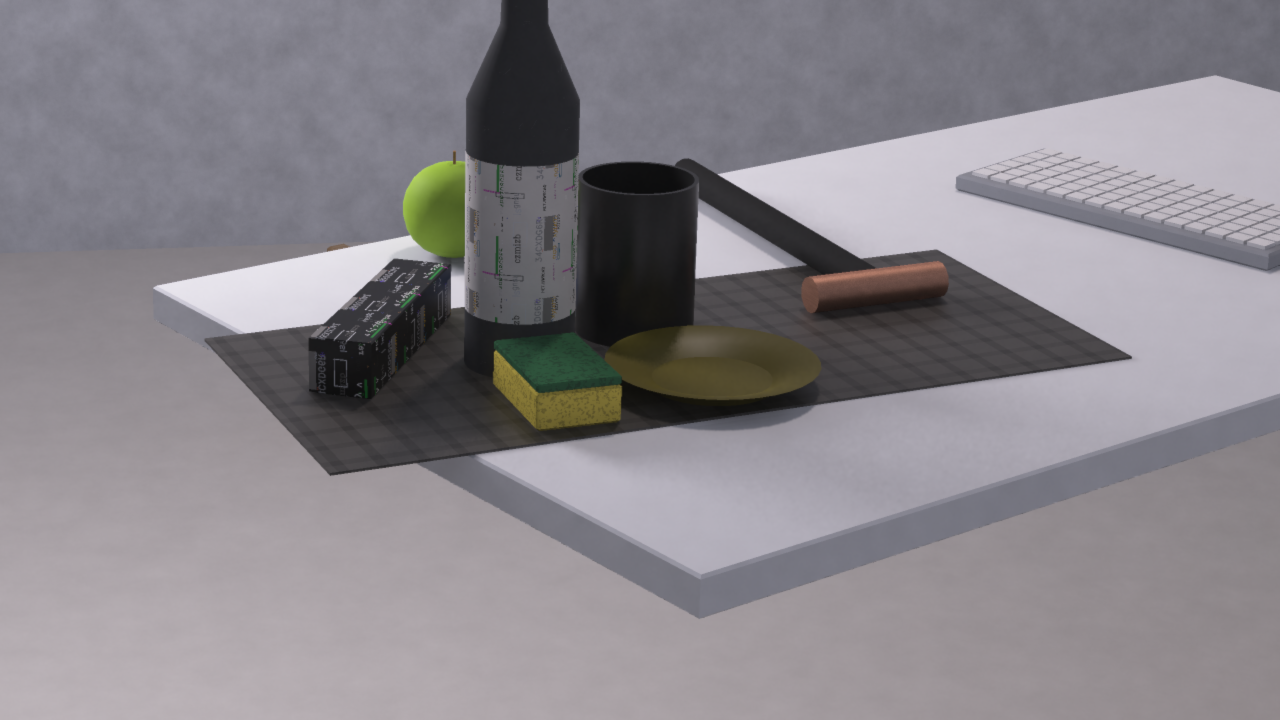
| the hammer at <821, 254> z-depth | 7 ft |
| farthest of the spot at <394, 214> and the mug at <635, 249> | The spot at <394, 214> |
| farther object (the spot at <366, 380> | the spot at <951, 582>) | The spot at <951, 582> |
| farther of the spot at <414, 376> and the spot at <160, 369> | The spot at <160, 369> |
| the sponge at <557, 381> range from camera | 6 ft |
